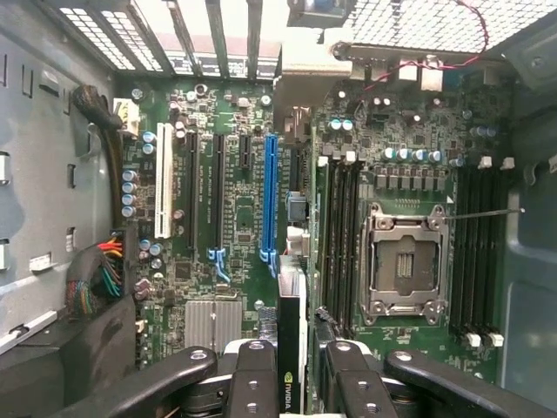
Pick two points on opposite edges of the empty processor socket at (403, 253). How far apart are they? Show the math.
True size ≈ 8.3 cm
Endpoints: (403, 216), (403, 315)
Size in the image = 315 − 216 = 99 px
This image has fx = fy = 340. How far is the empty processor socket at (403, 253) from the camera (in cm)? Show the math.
Distance from the camera = focal length × true size ÷ size in the image = 340 × 8.3 ÷ 99 = 28.5 cm
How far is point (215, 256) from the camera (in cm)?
26.3
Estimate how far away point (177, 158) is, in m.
0.268
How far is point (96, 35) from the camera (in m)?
0.197
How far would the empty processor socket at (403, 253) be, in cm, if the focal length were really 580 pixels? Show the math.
Distance from the camera = focal length × true size ÷ size in the image = 580 × 8.3 ÷ 99 = 48.6 cm
